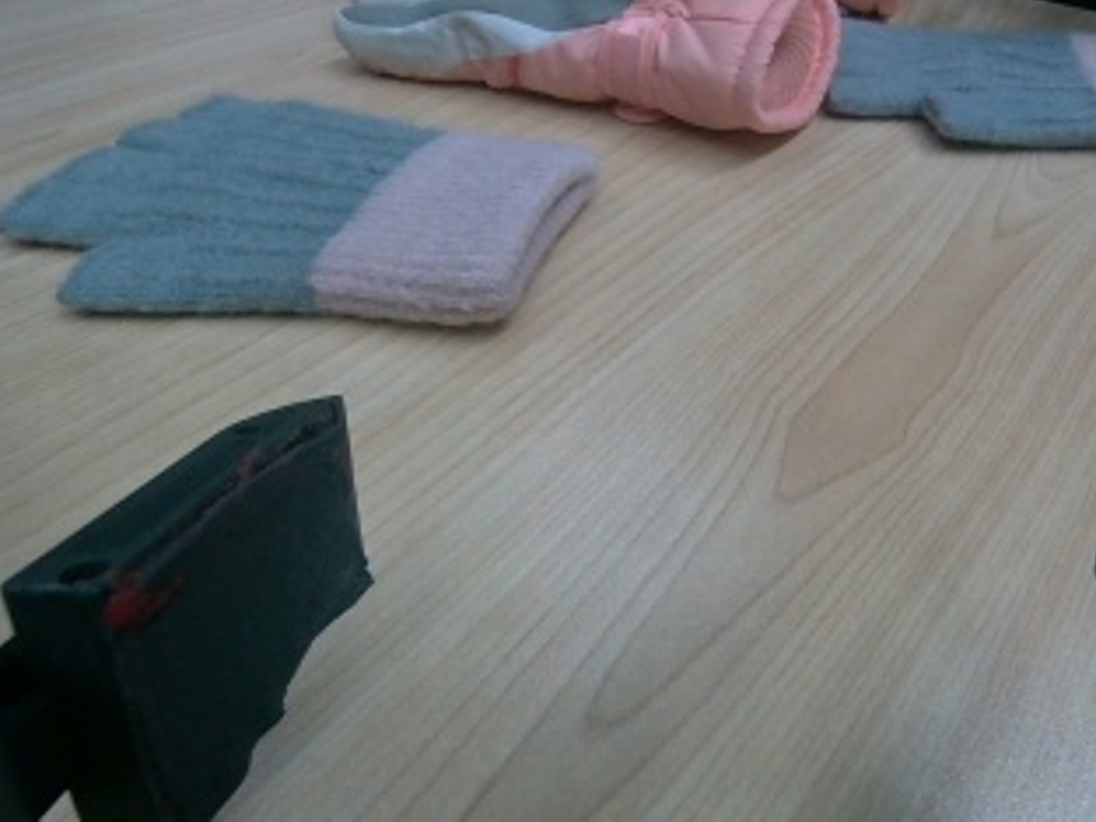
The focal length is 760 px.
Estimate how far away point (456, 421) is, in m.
0.168
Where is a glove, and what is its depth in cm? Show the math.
Location: (257, 204)
Endpoints: (20, 199), (569, 220)
Apparent size = √((569 - 20)² + (220 - 199)²) = 549 px
True size ≈ 15.6 cm
Depth = focal length · true size / apparent size = 760 · 15.6 / 549 = 21.6 cm
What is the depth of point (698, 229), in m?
0.228
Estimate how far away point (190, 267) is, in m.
0.192
